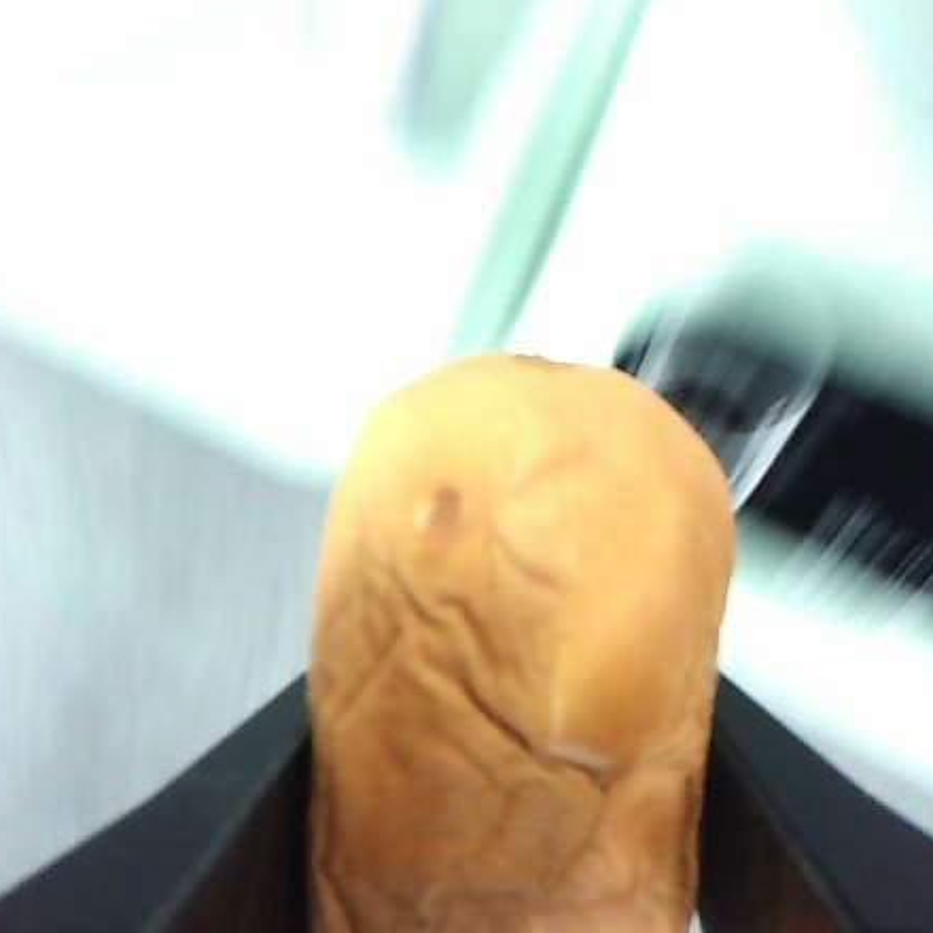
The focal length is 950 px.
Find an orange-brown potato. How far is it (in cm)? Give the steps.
Position in the image: (531, 543)
Edge pixels: (312, 651), (713, 687)
Size in the image = √((713 − 312)² + (687 − 651)²) = 403 px
True size ≈ 4.2 cm
Depth = focal length × true size ÷ size in the image = 950 × 4.2 ÷ 403 = 9.9 cm
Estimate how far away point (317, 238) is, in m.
0.191
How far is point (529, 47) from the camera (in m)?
0.178
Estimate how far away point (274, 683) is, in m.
0.294
